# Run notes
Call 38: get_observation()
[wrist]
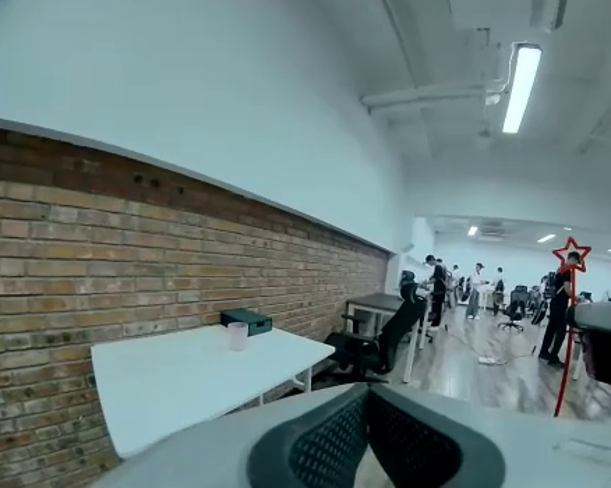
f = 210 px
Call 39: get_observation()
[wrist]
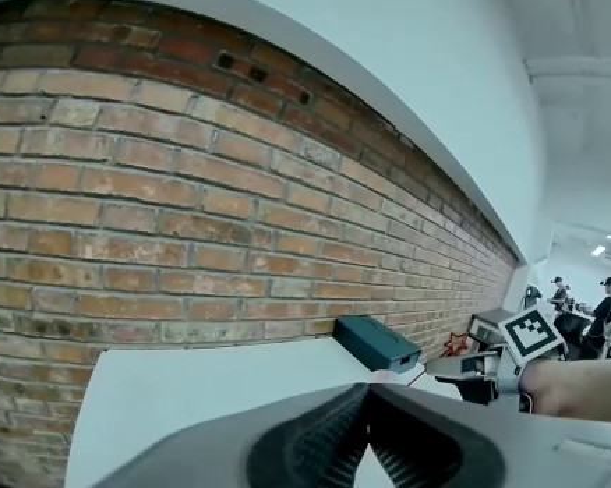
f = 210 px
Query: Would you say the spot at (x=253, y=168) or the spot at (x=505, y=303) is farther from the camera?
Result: spot at (x=505, y=303)
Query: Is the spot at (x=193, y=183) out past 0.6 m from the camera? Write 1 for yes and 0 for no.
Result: 0
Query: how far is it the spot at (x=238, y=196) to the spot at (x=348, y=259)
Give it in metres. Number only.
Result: 0.35
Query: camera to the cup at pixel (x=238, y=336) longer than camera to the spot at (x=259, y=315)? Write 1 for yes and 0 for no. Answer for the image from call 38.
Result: 0
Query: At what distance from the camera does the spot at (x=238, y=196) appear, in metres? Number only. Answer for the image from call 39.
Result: 0.47
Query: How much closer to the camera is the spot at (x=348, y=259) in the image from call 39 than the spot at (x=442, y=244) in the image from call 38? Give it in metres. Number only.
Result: 4.06
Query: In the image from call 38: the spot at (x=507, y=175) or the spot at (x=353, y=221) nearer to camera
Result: spot at (x=353, y=221)
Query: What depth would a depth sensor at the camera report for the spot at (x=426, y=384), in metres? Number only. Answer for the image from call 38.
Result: 1.57
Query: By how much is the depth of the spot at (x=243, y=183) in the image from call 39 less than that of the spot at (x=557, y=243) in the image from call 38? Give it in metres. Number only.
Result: 2.42
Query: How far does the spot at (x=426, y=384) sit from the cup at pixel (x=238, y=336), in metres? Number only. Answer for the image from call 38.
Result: 1.95
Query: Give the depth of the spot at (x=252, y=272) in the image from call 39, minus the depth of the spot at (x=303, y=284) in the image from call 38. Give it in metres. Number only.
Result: -1.12
